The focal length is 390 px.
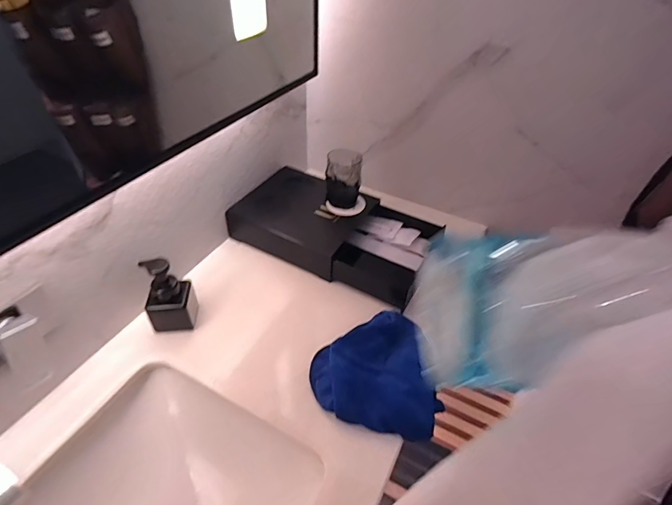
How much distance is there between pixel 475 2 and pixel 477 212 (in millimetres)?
443

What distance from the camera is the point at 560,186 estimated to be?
0.804 m

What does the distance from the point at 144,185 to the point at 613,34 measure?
783 millimetres

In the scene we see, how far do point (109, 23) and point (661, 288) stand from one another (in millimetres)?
1334

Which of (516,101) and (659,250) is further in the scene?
(516,101)

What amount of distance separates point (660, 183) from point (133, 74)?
4.358 feet

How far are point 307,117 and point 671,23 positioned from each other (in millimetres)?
709

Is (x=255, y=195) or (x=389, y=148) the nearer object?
(x=255, y=195)

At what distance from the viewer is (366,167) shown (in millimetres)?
999

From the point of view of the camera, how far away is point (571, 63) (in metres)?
0.670

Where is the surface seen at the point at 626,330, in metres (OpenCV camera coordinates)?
(0.107, 0.029, 0.144)

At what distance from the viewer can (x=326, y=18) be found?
0.828m

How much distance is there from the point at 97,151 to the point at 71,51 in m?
0.328

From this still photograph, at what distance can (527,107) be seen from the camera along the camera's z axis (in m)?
0.746

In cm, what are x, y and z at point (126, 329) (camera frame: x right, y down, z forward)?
(-35.8, 13.1, 67.5)

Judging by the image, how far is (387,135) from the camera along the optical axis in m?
0.940

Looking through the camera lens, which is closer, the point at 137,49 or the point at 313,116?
the point at 313,116

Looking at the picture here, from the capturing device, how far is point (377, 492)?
513 millimetres

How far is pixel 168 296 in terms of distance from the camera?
66.7cm

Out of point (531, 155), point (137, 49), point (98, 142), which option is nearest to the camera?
point (531, 155)

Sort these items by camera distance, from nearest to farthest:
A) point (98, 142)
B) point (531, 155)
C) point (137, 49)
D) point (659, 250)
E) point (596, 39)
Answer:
1. point (659, 250)
2. point (596, 39)
3. point (531, 155)
4. point (137, 49)
5. point (98, 142)

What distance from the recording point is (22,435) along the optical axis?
1.810ft

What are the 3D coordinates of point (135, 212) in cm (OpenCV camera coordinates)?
(-32.0, -6.5, 63.0)
